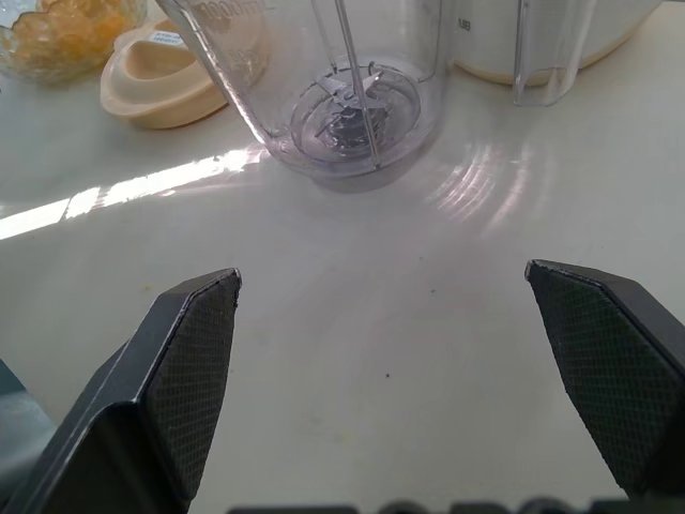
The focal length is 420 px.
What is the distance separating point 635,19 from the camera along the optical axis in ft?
0.678

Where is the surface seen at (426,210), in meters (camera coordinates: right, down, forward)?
(0.043, -0.023, 0.218)

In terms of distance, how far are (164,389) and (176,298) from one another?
19 millimetres

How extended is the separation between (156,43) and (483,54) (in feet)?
0.772

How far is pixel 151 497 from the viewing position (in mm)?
63

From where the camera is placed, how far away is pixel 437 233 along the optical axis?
0.683 ft

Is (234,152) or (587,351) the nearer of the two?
(587,351)

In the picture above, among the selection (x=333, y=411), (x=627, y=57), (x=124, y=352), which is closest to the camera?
(x=124, y=352)

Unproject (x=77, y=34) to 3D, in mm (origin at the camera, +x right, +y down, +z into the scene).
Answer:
(-226, -188, 361)

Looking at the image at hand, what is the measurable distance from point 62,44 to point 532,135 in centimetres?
38.9

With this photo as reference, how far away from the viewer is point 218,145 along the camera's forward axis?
28.0 cm

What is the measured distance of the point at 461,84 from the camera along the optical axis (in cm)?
25.0

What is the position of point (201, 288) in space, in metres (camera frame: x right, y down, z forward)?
(-0.027, 0.006, 0.082)

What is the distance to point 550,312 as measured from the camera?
94 millimetres

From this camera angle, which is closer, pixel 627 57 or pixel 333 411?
pixel 333 411

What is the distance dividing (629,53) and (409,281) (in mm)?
181

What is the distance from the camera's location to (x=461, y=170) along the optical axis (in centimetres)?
22.5

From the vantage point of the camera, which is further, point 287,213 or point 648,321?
point 287,213

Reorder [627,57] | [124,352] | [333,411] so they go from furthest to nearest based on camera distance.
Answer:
1. [627,57]
2. [333,411]
3. [124,352]

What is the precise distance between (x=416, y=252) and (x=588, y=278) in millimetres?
126

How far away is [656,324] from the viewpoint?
0.217 feet

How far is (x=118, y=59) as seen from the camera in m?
0.322
